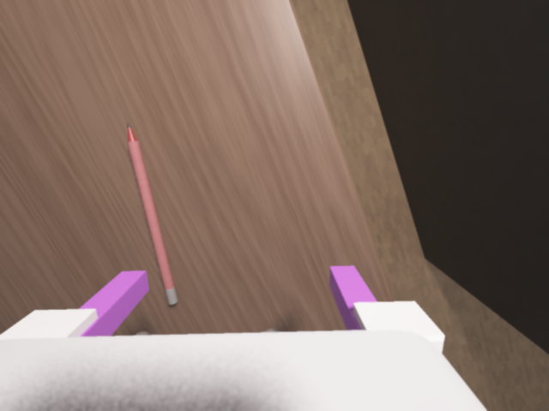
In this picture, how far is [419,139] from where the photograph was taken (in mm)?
777

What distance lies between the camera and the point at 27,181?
19.4 cm

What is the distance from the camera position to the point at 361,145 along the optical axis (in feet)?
3.264

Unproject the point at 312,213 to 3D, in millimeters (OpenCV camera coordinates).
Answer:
(29, 6, 196)

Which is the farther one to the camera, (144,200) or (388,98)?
(388,98)

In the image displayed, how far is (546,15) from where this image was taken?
34.7 centimetres

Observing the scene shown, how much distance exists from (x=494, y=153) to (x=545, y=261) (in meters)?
0.232

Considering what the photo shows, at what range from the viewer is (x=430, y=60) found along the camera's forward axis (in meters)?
0.599

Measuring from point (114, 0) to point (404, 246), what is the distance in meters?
1.170

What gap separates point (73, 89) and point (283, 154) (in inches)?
6.05

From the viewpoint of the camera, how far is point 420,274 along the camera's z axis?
1.114 metres

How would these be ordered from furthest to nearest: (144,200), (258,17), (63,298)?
(63,298) → (144,200) → (258,17)

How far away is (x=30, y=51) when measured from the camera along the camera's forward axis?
0.569 feet

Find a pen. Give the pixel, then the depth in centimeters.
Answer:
(151,216), 19.1 centimeters

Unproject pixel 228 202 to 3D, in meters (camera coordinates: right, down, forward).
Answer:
(-0.035, -0.002, 0.195)

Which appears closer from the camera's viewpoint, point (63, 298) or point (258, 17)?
point (258, 17)

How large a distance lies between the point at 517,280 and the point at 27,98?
34.89 inches

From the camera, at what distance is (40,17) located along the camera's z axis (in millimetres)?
169
